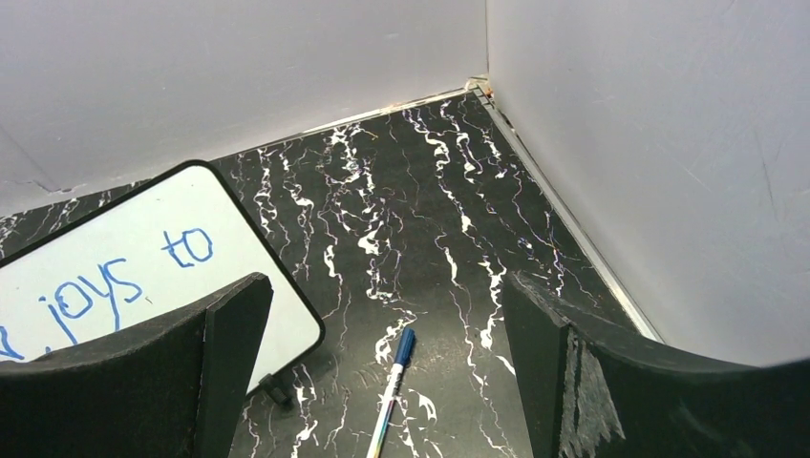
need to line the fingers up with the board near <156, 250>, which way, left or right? From what I can see, left.
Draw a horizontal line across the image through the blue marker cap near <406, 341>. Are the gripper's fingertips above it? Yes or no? Yes.
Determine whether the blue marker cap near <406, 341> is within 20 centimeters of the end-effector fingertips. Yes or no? no
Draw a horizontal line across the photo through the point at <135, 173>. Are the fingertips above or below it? The fingertips appear below the point at <135, 173> in the photo.
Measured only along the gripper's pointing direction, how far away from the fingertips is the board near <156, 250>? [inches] 5.2 inches.
